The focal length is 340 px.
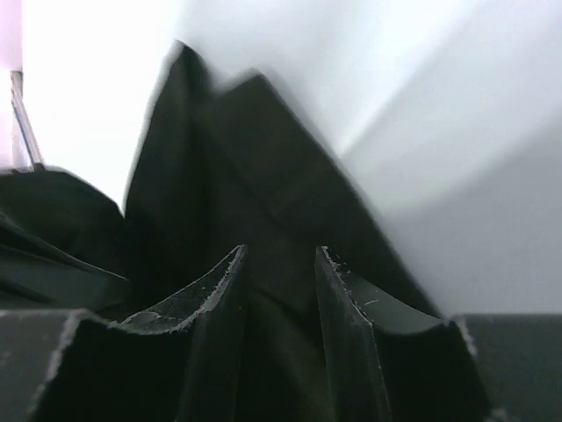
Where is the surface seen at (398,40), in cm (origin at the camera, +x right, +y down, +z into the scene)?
(4.6, -6.6, 13.4)

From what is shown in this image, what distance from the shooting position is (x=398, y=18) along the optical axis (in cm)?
13.3

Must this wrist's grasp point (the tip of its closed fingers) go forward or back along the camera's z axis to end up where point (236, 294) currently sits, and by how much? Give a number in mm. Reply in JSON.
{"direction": "back", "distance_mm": 42}

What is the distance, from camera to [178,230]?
229 millimetres

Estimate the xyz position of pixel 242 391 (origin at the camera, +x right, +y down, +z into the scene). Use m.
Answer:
(-0.023, 0.107, 0.196)

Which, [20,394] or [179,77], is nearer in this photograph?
[20,394]

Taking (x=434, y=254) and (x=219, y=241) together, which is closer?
(x=434, y=254)

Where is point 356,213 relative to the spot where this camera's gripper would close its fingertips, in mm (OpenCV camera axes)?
(35, -14, 7)

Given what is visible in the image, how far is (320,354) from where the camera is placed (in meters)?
0.165

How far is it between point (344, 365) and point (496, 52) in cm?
11.0

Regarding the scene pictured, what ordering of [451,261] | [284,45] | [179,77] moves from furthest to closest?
1. [179,77]
2. [284,45]
3. [451,261]

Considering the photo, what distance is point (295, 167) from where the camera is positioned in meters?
0.175

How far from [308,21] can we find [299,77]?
0.083ft

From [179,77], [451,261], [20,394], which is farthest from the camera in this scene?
[179,77]

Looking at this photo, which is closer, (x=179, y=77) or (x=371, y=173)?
(x=371, y=173)

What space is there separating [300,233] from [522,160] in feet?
0.320

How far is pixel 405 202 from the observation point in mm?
140

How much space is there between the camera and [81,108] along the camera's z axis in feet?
1.289

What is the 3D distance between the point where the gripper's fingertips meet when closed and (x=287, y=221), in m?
0.030

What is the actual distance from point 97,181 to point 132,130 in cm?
11.1

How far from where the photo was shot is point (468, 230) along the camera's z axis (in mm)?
124

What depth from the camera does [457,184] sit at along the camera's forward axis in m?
0.125

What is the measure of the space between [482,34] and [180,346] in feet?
0.430

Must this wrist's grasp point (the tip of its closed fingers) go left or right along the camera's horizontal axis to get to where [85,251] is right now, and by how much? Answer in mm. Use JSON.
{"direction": "left", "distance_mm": 106}

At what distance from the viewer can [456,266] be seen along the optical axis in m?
0.128

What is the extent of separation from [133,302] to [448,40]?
0.195m

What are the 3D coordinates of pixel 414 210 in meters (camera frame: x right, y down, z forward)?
(0.054, 0.001, 0.137)
